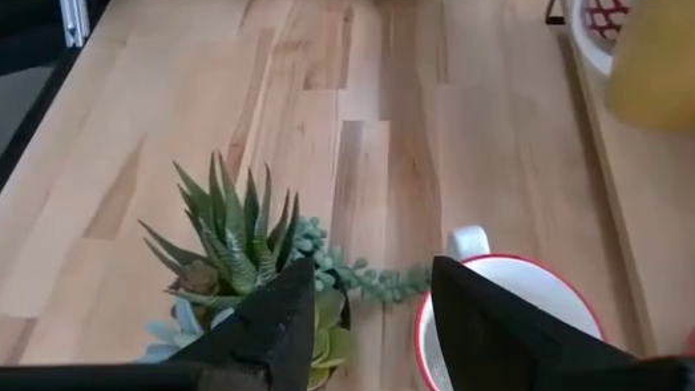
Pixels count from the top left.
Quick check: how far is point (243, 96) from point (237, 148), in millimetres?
66 mm
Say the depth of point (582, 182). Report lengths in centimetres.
35.4 cm
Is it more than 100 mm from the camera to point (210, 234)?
yes
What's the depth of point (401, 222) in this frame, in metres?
0.346 m
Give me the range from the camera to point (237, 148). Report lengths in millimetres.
399 mm
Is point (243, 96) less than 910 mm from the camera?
yes
